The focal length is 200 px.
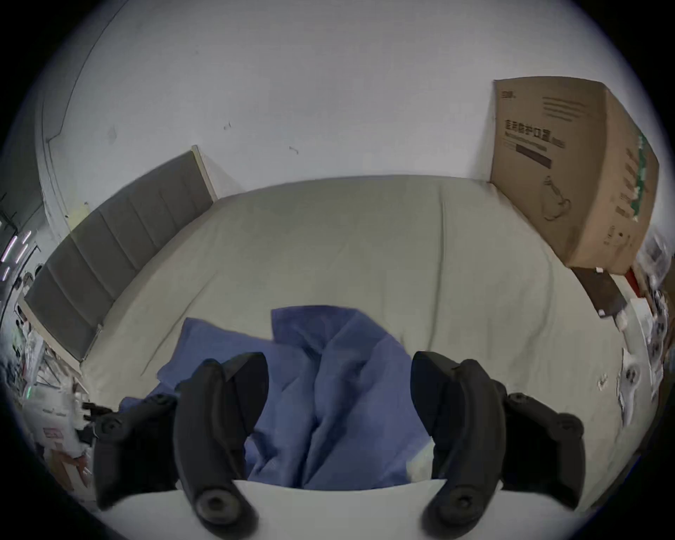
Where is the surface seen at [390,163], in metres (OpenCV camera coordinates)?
(0.231, -0.469, 0.782)

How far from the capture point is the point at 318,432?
0.602 feet

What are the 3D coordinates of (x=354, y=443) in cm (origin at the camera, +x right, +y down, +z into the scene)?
(1.9, 19.7, 17.0)

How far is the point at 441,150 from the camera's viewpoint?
688mm

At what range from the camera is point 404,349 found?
250mm

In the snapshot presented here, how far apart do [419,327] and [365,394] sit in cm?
12.3

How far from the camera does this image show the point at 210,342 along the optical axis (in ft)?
0.979

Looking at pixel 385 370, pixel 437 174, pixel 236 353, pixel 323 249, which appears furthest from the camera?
pixel 437 174

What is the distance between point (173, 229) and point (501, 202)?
140.4 cm

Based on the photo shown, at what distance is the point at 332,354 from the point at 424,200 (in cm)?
54.0

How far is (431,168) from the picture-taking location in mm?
752

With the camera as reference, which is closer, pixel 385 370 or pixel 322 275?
pixel 385 370

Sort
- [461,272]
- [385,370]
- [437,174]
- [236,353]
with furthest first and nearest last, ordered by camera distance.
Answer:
[437,174] → [461,272] → [236,353] → [385,370]

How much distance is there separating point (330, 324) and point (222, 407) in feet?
0.803

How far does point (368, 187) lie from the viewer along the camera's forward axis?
703 millimetres

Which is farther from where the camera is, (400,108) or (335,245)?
(400,108)

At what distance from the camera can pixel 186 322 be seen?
1.114 feet

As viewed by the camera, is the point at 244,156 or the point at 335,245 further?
the point at 244,156

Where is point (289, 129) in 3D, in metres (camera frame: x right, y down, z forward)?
(-0.215, -0.637, 0.741)

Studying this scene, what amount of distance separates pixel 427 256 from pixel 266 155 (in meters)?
0.889

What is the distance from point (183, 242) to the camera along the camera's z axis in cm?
65.1

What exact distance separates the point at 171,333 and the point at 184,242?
485mm

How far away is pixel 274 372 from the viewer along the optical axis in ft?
0.824
